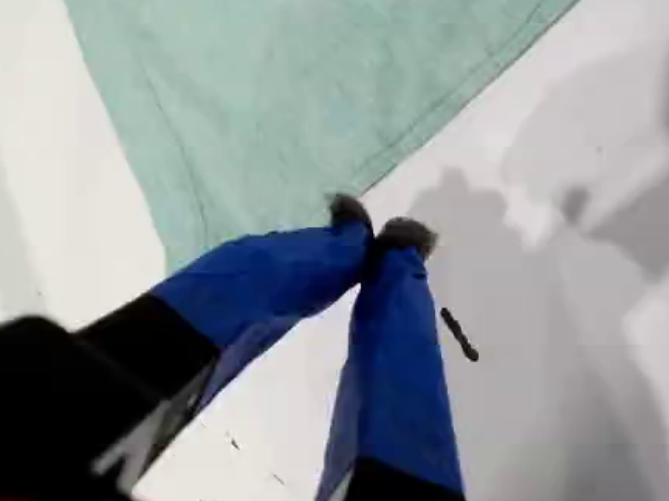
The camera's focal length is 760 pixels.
**Estimate the distance from the camera to the spot at pixel (271, 379). Report lengths in centimeters. Roughly is fine. Tell me briefly.**
Roughly 22 cm from the viewpoint.

**If I'm looking through this camera, how far away is the spot at pixel (590, 20)? Report lengths in centimeters. Roughly is fine. Tell me briefly.**
It's 16 cm away.

**What's the camera's distance to the spot at pixel (491, 362)? Report lengths in centimeters. Roughly is fine. Tell me briefly.**
I'd say 18 cm.

**What distance is the spot at pixel (442, 203) from the camera at? Report lengths in centimeters. Roughly is fine. Tell me briefly.**
Somewhere near 18 cm.

**Between the spot at pixel (442, 203) and the spot at pixel (271, 379), what's the distance? Report lengths in centimeters. Roughly is fine. Tell me briefly.**
Just about 7 cm.

**Could you estimate how far the spot at pixel (609, 245) is from the camera? Report lengths in centimeters. Roughly is fine. Tell me briefly.**
16 cm or so.

**Please tell me the depth of the spot at pixel (544, 248) as seen from the camera. Report lengths in centimeters. Roughly is fine. Tell me briefly.**
About 17 cm.

